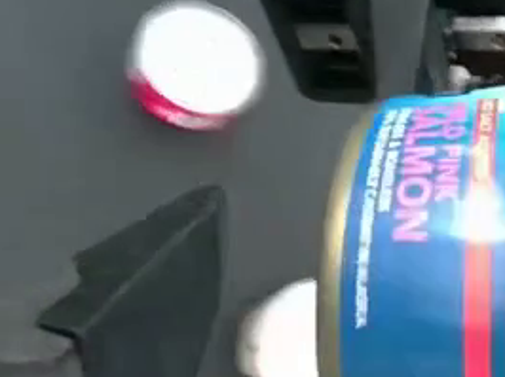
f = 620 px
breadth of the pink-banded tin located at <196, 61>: 8.9 cm
